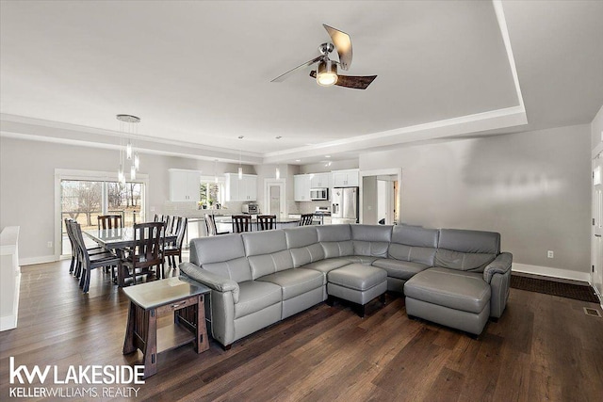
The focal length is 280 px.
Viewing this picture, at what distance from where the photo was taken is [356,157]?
7.99 m

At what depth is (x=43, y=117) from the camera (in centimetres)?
485

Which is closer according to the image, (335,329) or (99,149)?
(335,329)

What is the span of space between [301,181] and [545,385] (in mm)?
8011

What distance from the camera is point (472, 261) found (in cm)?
369

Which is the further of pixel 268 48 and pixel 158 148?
pixel 158 148

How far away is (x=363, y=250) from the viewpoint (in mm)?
4617

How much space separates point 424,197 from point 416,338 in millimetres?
4054

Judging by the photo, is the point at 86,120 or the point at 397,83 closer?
the point at 397,83

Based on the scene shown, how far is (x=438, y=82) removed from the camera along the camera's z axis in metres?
3.40

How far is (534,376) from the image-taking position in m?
2.17

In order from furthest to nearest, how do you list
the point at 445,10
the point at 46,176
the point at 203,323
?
1. the point at 46,176
2. the point at 203,323
3. the point at 445,10

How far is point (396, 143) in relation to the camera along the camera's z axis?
19.1 ft

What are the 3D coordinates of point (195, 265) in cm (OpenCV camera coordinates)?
(-114, 70, 299)

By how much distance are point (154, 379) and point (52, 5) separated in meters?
2.89

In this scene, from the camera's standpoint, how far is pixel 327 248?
14.5 ft

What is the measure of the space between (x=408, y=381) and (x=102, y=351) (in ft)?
8.70

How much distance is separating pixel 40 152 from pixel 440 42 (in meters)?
7.44

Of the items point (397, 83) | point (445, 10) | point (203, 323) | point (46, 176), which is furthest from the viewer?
point (46, 176)

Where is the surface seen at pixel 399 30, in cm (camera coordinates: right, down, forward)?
(83, -144, 235)

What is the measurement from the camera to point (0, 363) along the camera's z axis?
233cm

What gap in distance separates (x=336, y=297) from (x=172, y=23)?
331 centimetres

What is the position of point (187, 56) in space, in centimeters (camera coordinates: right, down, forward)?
(-114, -145, 279)
